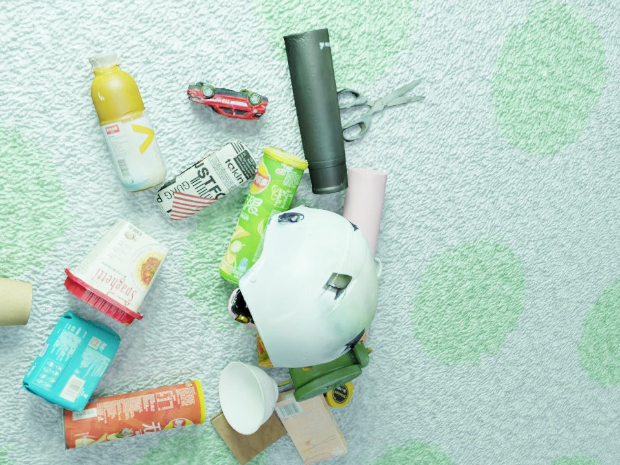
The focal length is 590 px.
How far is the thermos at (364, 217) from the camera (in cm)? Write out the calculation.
Edge pixels: (383, 172), (372, 256)
Real size across the view ≈ 14.2 cm
Size in pixels = √((383 − 372)² + (256 − 172)²) = 85 px
Depth = focal length × real size / size in pixels = 590 × 14.2 / 85 = 98.6 cm
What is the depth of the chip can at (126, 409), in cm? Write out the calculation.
Edge pixels: (64, 427), (204, 400)
Real size across the view ≈ 22.4 cm
Size in pixels = √((204 − 64)² + (427 − 400)²) = 143 px
Depth = focal length × real size / size in pixels = 590 × 22.4 / 143 = 92.4 cm
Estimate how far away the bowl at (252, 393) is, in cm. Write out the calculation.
Edge pixels: (248, 364), (248, 434)
Real size across the view ≈ 11.8 cm
Size in pixels = 434 − 364 = 70 px
Depth = focal length × real size / size in pixels = 590 × 11.8 / 70 = 99.5 cm
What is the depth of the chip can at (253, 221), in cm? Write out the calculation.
Edge pixels: (285, 152), (236, 284)
Real size across the view ≈ 21.9 cm
Size in pixels = √((285 − 236)² + (284 − 152)²) = 141 px
Depth = focal length × real size / size in pixels = 590 × 21.9 / 141 = 91.6 cm
